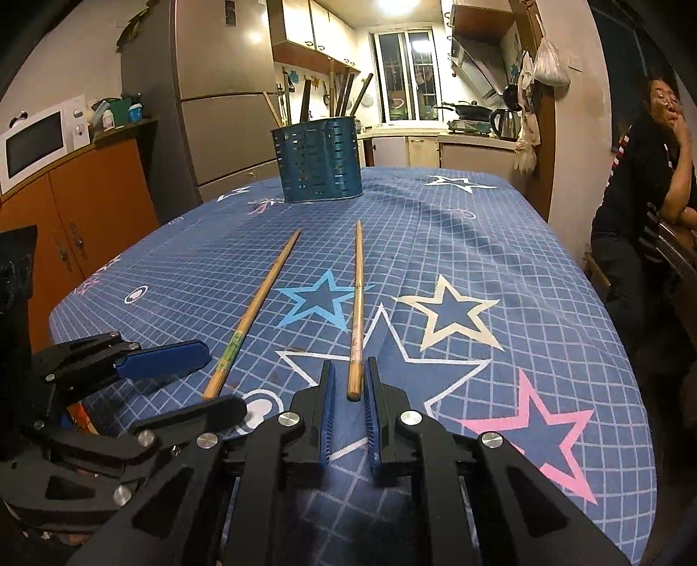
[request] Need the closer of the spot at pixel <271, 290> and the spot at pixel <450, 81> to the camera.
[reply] The spot at pixel <271, 290>
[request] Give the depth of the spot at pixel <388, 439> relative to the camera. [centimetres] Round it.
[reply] 7 cm
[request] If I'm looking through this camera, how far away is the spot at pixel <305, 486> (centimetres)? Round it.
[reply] 9 cm
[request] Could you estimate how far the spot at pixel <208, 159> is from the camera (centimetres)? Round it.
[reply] 81 cm
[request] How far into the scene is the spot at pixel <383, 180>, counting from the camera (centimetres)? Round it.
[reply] 51 cm
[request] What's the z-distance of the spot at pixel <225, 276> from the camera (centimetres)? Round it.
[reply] 25 cm
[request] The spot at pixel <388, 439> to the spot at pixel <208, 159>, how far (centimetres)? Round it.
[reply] 106 cm
